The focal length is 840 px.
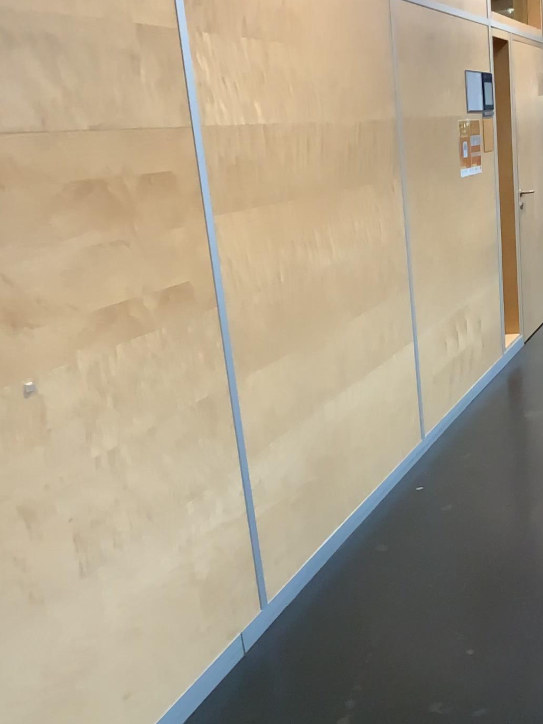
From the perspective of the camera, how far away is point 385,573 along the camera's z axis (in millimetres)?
2913

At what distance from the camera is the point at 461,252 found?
458 centimetres

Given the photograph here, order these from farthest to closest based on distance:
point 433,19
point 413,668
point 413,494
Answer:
point 433,19 > point 413,494 > point 413,668

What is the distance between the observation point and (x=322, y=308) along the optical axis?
120 inches

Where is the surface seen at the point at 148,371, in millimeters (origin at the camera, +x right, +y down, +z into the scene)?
(-313, 25, 2152)

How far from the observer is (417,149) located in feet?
13.0

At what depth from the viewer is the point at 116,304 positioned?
2033mm

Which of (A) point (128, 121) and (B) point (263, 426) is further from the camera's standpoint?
(B) point (263, 426)

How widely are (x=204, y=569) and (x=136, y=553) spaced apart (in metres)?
0.34

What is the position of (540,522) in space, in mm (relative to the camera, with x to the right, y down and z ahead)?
(1019, 606, 3146)

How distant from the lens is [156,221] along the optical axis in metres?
2.18

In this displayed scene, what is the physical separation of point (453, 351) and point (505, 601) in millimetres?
2012

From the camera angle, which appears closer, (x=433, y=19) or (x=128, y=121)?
(x=128, y=121)

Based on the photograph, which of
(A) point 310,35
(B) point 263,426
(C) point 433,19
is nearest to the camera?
(B) point 263,426

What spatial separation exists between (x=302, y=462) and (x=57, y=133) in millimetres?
1492

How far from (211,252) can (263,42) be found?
29.4 inches

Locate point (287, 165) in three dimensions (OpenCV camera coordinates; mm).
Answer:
(52, -652, 2813)

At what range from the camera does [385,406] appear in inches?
142

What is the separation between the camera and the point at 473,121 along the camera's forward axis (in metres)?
4.75

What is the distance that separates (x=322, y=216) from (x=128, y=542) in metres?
1.47

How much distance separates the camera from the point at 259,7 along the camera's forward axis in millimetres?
2634

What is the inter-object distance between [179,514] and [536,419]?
2507 mm

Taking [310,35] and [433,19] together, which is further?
[433,19]
